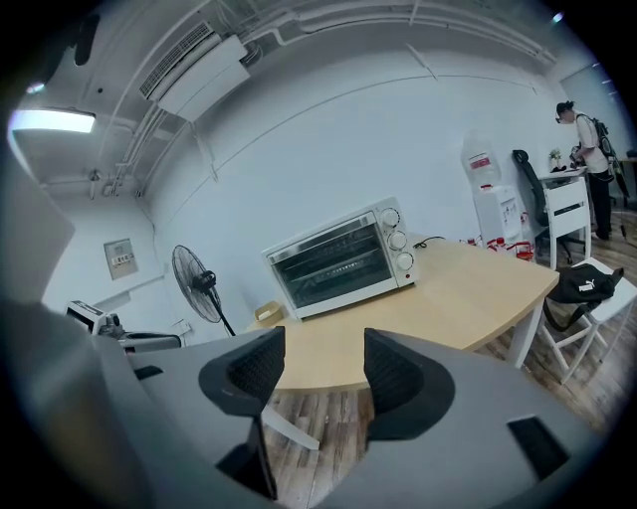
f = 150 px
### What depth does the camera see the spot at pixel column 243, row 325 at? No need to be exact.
Approximately 1.8 m

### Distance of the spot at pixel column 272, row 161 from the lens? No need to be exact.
Approximately 1.3 m

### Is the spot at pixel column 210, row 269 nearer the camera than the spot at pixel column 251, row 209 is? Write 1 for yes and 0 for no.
0

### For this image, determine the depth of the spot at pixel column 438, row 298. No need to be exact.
Approximately 0.3 m

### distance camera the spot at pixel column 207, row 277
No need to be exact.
Approximately 1.2 m

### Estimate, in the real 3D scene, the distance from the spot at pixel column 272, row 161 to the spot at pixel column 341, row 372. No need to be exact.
Approximately 1.6 m

